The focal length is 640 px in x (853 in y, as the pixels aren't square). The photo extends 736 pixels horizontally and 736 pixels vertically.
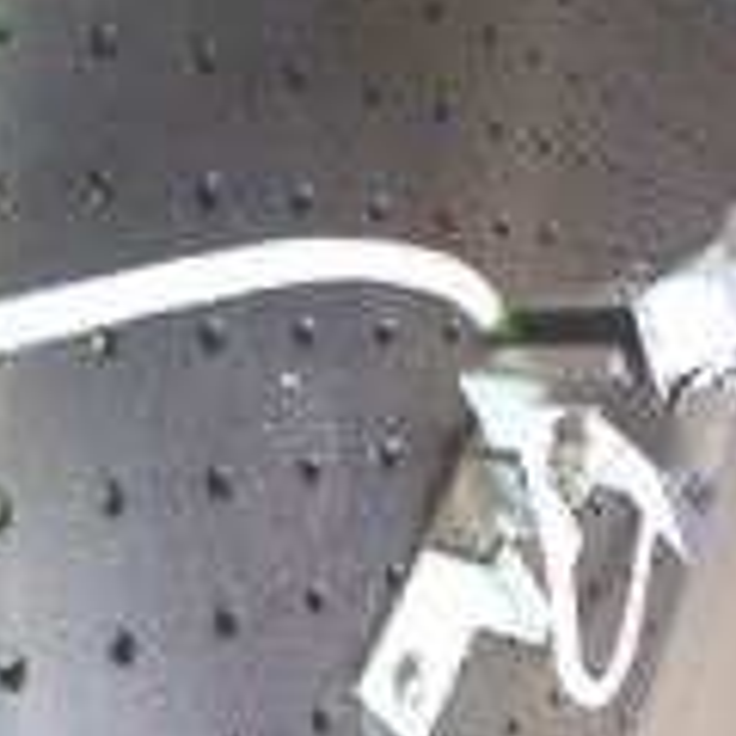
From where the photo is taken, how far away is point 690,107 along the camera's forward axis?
0.30 metres

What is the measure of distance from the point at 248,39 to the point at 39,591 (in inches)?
4.13

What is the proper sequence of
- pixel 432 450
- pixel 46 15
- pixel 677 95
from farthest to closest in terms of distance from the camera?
pixel 677 95
pixel 432 450
pixel 46 15

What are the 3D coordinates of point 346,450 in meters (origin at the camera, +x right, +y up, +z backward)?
(-0.005, -0.016, -0.160)

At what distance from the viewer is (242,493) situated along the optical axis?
0.469 ft

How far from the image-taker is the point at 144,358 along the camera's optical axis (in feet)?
0.43

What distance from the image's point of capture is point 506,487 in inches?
6.97

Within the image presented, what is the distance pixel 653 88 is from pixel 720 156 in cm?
8.3

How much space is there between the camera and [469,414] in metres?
0.19

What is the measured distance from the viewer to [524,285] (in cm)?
20.5

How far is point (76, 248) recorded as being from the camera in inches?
4.77

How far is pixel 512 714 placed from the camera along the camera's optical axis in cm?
19.8

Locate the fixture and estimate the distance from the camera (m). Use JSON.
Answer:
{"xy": [481, 610], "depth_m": 0.175}

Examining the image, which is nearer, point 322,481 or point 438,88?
point 322,481

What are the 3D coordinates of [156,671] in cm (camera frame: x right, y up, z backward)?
(-4.6, -4.9, -12.9)

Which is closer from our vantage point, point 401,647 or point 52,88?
point 52,88

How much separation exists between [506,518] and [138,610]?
4.26 inches

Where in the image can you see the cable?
[223, 291]

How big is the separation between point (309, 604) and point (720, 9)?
1.201 feet
